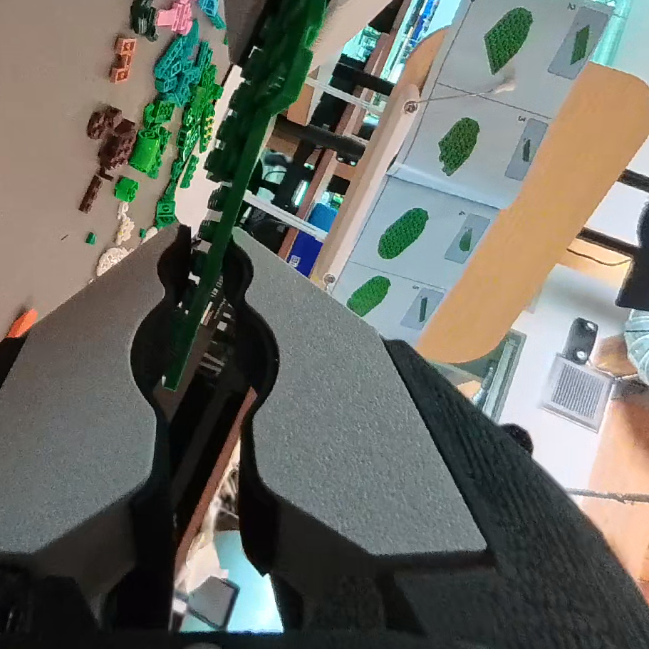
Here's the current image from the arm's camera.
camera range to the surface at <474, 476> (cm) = 8.0
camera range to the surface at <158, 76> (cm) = 35.0
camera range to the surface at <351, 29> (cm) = 13.3
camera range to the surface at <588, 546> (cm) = 7.4
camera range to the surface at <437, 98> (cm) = 53.3
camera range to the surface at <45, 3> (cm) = 21.2
